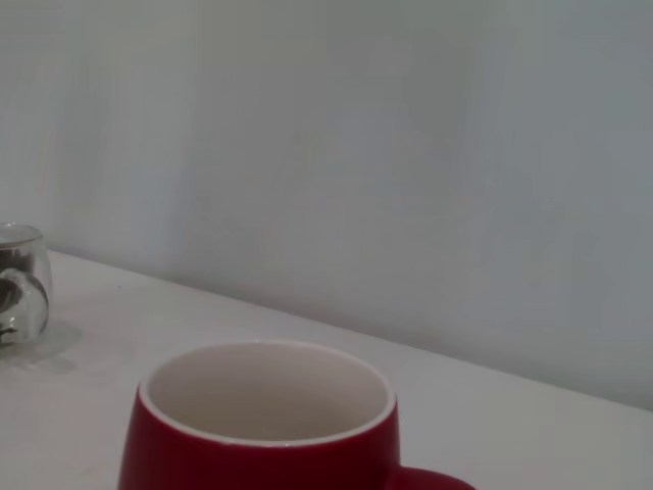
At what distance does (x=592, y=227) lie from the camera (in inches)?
17.22

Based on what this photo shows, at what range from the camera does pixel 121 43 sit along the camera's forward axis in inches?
23.62

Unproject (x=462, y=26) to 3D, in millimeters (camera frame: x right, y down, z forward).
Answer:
(93, -158, 447)

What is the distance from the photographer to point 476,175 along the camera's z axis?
46.4 centimetres

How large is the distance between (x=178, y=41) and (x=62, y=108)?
17.1 centimetres

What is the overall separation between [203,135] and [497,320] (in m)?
0.31

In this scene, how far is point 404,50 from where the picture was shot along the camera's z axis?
469 mm

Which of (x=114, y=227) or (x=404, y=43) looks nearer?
(x=404, y=43)

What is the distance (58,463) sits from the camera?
30.8cm

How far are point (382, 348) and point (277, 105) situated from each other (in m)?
0.22

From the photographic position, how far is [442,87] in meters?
0.46

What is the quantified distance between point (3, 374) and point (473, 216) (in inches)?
13.45

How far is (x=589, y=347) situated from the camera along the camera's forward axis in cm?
45.5

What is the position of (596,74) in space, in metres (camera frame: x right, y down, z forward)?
(0.175, -0.115, 0.416)

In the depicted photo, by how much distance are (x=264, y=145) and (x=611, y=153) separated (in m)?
0.28

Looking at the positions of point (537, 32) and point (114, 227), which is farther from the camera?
point (114, 227)

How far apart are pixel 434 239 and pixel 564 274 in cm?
9.9

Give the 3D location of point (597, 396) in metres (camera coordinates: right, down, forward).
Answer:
(0.194, 0.111, 0.460)

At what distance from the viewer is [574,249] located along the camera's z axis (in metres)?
0.45

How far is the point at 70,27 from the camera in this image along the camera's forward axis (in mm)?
627
